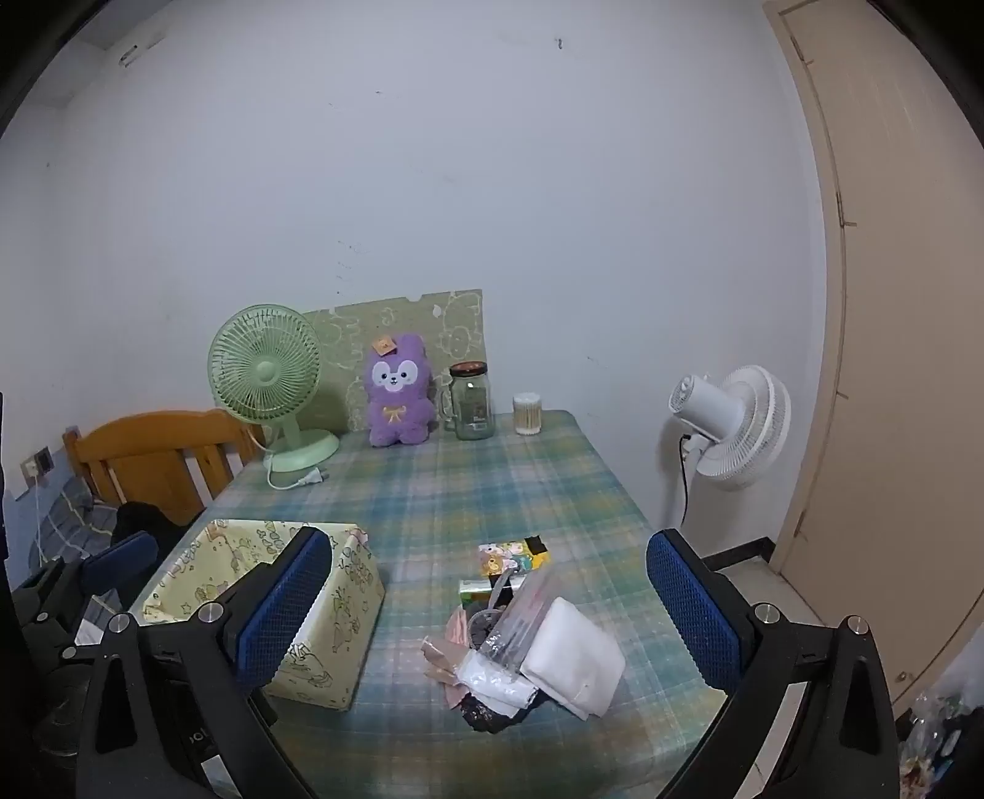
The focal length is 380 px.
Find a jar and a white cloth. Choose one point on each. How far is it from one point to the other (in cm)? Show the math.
Jar: at (469, 417), depth ≈ 73.4 cm
White cloth: at (575, 661), depth ≈ 23.4 cm
Difference across the image ≈ 21.3 cm
Depth difference = 73.4 − 23.4 = 50.0 cm
Distance = √(difference across the image² + depth difference²) = √(21.3² + 50.0²) = 54.3 cm
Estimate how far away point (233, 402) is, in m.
0.559
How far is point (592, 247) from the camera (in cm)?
74.0
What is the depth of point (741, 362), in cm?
86.5
